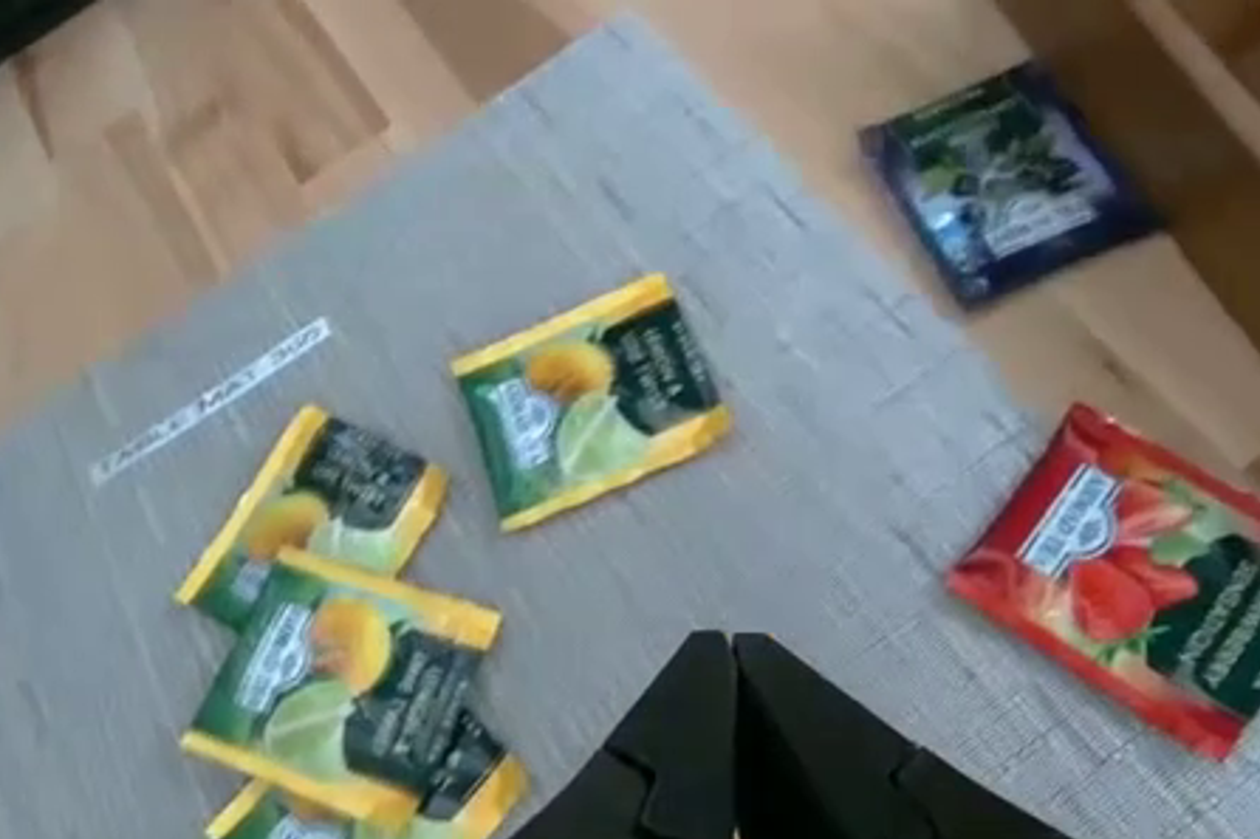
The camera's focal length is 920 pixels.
Which would be more likely to stick out past the edges of a small coaster if placed on it, the white label at (1074, 535) or the red sachet at (1142, 566)?
The red sachet
Tapping the red sachet at (1142, 566) on its right edge sends it which way, toward the centre or away from the centre of the image?
Toward the centre
